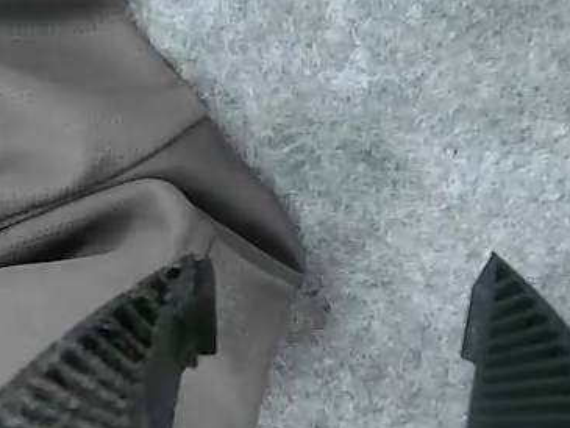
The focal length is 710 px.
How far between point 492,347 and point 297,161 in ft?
0.29

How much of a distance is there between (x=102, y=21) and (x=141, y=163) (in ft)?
0.12

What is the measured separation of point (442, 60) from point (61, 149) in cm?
9.9

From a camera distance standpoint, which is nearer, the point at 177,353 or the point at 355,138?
the point at 177,353

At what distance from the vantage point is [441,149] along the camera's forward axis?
7.30 inches

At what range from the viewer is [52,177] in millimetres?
179

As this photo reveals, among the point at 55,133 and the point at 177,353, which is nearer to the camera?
the point at 177,353

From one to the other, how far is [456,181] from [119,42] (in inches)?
3.72

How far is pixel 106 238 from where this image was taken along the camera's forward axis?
18.0cm

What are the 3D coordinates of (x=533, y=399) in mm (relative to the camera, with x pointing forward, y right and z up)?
(97, 33, -24)

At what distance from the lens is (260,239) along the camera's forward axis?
0.19m

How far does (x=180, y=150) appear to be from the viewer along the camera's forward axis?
0.18 m

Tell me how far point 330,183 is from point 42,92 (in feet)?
0.25

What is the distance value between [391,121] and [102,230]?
0.260ft

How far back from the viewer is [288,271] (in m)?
0.19

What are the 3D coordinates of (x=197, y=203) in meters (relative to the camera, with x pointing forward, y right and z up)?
(0.186, -0.023, 0.003)

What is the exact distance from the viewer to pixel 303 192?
0.19 meters

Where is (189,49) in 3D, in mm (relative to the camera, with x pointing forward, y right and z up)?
(176, -24, 42)

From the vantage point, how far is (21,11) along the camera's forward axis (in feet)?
0.56

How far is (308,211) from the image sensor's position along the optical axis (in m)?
0.19
